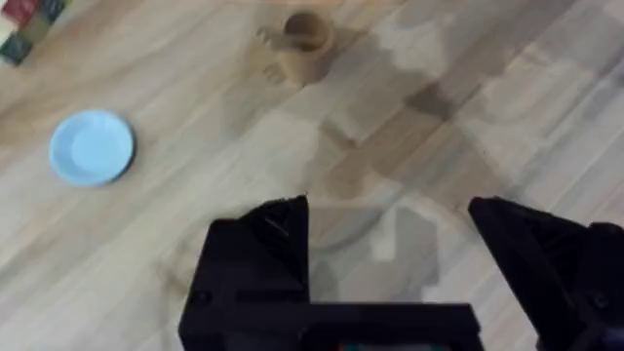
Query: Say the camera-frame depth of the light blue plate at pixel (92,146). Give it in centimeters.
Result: 36.1 centimeters
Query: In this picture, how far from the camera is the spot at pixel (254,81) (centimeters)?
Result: 39.2 centimeters
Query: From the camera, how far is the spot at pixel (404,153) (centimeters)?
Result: 38.6 centimeters
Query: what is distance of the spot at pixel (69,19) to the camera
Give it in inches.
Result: 15.5 inches
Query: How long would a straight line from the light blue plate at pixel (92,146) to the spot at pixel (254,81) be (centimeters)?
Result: 18.0 centimeters
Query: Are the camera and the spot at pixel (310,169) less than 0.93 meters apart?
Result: yes
